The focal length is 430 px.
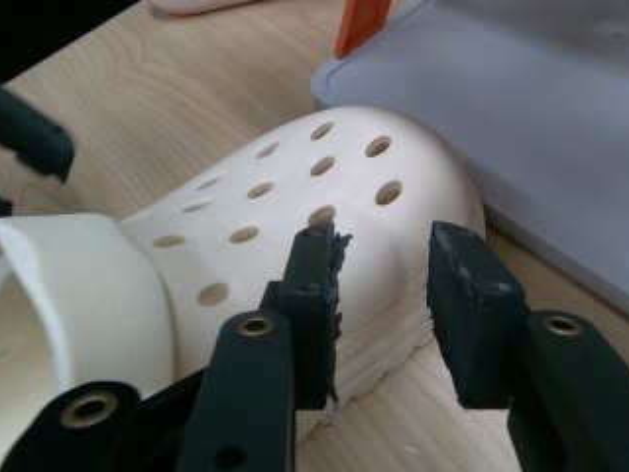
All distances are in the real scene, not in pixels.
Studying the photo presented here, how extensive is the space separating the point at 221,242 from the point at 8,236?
0.05 m

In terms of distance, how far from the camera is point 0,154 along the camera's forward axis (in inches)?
12.73

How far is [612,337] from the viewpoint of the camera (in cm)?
14.8

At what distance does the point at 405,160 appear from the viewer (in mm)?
136

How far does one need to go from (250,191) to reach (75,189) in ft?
0.62

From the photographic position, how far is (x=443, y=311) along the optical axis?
0.09 meters

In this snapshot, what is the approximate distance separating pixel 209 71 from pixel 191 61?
0.079 ft

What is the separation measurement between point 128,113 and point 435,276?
28.1 centimetres

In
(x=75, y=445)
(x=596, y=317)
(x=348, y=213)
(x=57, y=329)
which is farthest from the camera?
(x=596, y=317)

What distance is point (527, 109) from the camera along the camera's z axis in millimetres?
202

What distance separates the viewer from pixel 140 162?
0.903ft

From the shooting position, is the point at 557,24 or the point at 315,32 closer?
the point at 557,24

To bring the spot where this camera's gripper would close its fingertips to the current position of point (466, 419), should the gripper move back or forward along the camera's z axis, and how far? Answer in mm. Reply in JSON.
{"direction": "forward", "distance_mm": 37}

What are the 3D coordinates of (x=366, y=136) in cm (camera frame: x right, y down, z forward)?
(1.8, -3.4, 14.6)

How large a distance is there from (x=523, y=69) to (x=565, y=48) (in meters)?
0.03

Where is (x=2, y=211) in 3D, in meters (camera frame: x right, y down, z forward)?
(-0.105, -0.008, 0.153)

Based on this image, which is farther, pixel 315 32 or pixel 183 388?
pixel 315 32

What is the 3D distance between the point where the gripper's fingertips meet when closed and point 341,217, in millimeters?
24

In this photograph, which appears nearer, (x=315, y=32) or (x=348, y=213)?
(x=348, y=213)

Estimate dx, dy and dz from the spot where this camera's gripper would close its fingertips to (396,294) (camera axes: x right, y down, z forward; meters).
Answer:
(0.007, 0.009, 0.017)

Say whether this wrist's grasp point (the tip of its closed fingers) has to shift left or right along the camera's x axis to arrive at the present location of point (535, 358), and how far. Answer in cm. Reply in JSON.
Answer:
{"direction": "right", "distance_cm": 1.7}

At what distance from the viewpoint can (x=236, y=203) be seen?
0.454 ft

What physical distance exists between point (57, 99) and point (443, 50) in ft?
0.95

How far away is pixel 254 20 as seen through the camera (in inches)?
13.01

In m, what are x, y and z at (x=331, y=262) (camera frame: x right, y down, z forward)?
(0.004, 0.005, 0.086)

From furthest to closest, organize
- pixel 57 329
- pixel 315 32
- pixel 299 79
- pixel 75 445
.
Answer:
pixel 315 32 → pixel 299 79 → pixel 57 329 → pixel 75 445

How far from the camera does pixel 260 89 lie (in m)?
0.28
